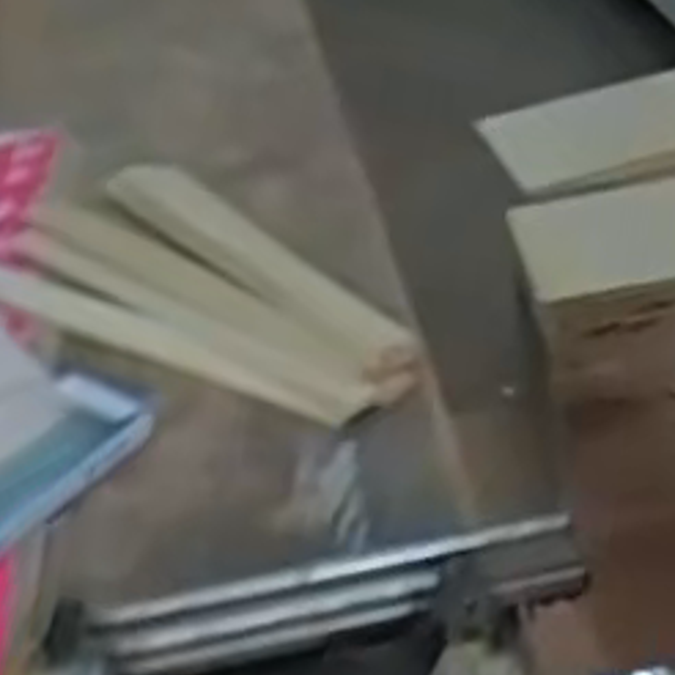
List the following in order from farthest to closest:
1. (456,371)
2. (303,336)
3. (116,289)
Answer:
(456,371), (116,289), (303,336)

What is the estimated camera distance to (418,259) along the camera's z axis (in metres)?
2.003

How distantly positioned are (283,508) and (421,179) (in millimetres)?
1464

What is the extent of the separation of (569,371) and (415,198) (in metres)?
1.263

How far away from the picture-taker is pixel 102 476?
74.7cm

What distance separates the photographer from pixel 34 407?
77.7cm

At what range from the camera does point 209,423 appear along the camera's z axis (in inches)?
30.28

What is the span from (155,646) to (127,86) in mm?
549

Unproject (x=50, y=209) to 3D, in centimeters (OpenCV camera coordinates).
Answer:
(-17.1, -7.7, 93.9)

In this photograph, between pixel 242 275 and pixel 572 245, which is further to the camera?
pixel 572 245

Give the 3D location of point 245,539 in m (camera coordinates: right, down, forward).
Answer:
(-0.040, 0.088, 0.704)

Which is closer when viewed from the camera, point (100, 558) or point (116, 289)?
point (100, 558)

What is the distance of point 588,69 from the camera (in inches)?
81.70

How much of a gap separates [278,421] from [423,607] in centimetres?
16.6

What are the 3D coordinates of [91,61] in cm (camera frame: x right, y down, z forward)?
(-17.6, -19.8, 111.0)

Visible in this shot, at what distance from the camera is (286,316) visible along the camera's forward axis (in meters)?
0.803

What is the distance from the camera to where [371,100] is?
2.087 metres

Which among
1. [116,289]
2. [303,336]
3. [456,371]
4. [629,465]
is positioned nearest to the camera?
[303,336]

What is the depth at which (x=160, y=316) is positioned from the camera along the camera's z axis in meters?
0.836

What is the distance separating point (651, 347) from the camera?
902 mm

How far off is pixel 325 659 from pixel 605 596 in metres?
0.421

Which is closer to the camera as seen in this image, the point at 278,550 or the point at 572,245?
the point at 278,550

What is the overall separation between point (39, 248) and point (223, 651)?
36.0 cm
